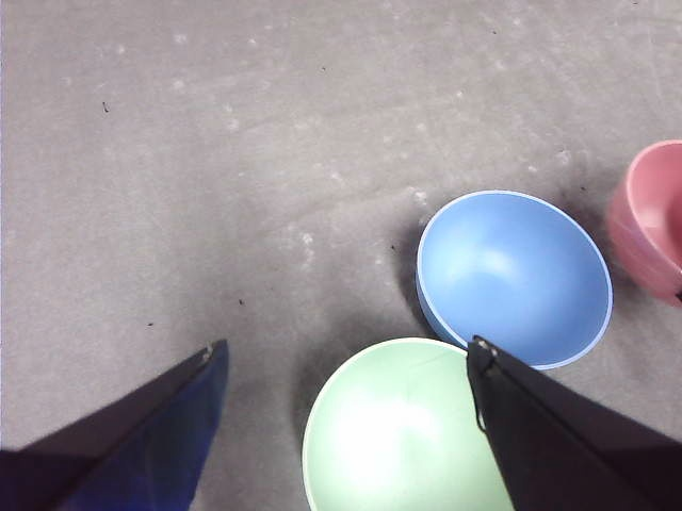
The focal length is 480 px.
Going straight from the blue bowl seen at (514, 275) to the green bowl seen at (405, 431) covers 6.8 in.
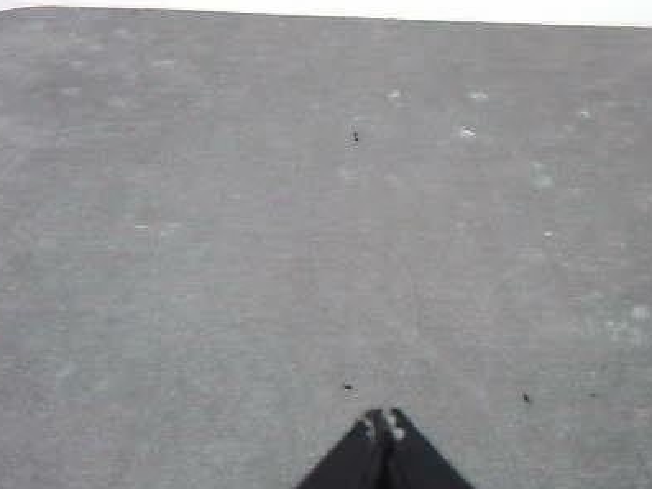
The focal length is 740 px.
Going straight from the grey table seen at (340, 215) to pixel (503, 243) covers 3.7 in.
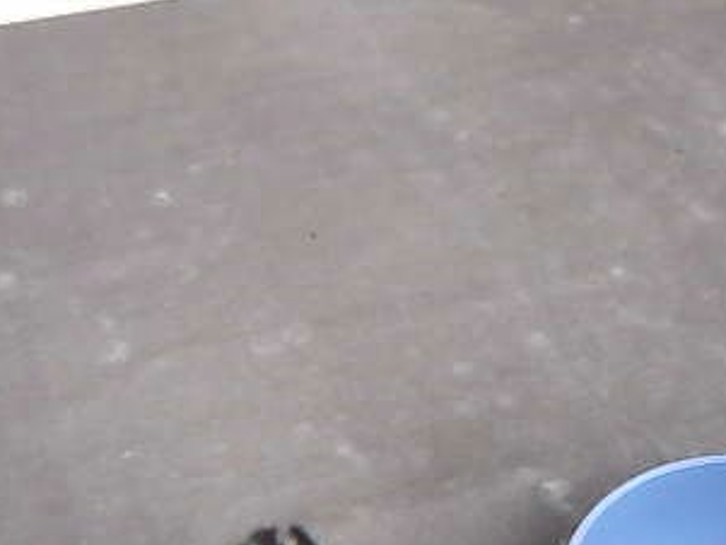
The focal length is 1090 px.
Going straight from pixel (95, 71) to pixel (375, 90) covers 7.2 in.
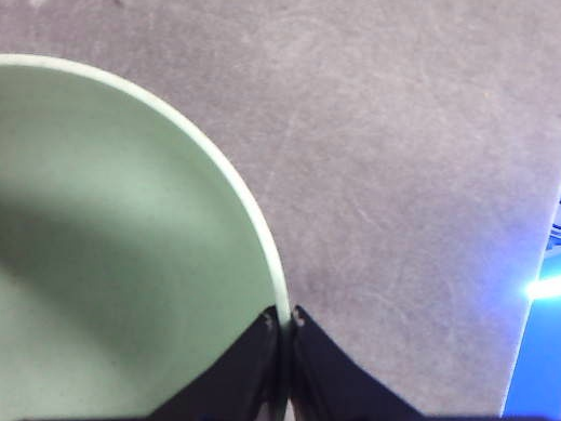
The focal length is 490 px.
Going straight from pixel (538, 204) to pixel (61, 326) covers 9.2 in.
